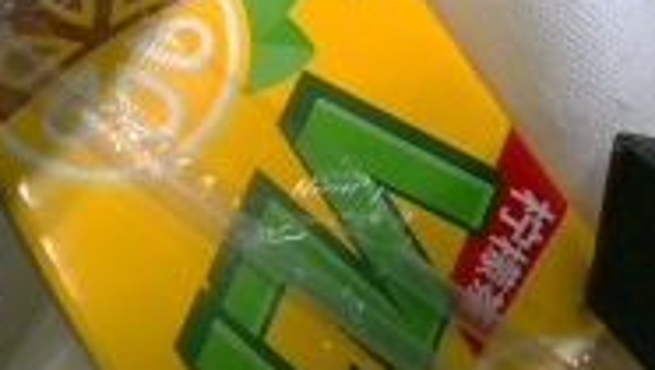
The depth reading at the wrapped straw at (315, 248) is 10.1 centimetres.
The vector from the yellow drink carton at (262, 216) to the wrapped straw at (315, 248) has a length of 0.8 centimetres.
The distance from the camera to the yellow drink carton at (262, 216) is 10.0 centimetres.
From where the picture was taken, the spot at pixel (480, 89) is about 11.3 centimetres away.
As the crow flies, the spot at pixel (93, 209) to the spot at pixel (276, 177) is 2.4 centimetres.
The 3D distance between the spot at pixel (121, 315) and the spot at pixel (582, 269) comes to 5.6 centimetres.
